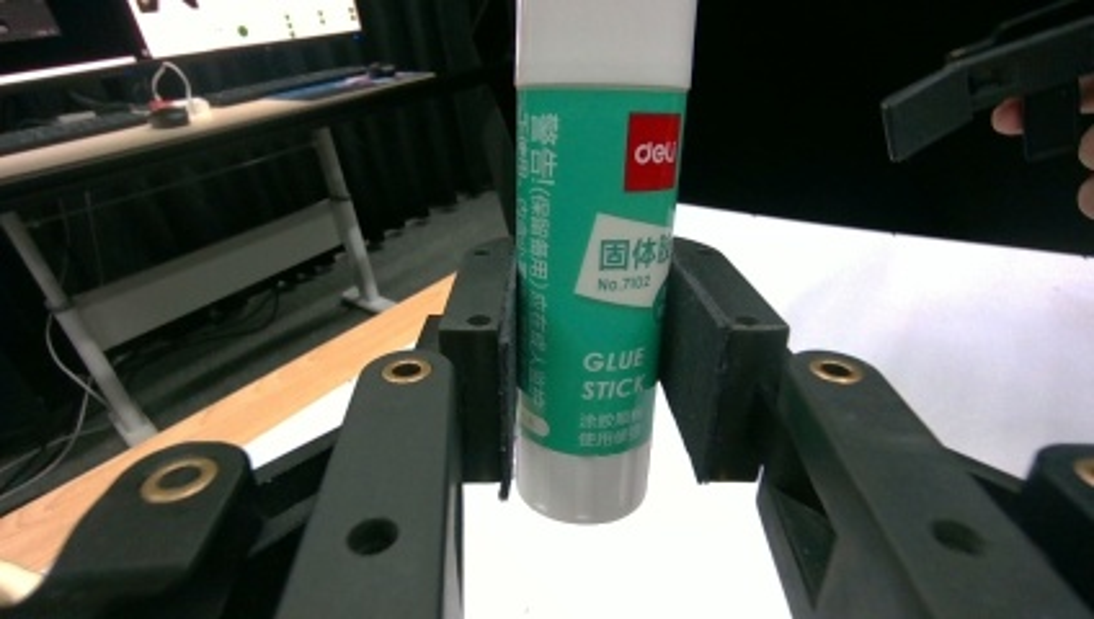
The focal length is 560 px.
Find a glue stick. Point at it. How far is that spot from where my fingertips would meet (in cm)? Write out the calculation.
Where the fingertips would meet: pixel (571, 285), depth ~ 10.8 cm
Glue stick: pixel (602, 47), depth ~ 7.0 cm
Forward = object depth - fingertip depth = 7.0 - 10.8 = -3.8 cm
Right of the fingertips ~ 0.2 cm
Down from the fingertips ~ -2.8 cm
Distance = sqrt(forward**2 + right**2 + down**2) = sqrt((-3.8)**2 + 0.2**2 + (-2.8)**2) = 4.7 cm
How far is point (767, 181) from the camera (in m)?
1.01
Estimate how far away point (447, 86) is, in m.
1.28
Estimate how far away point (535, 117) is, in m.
0.08
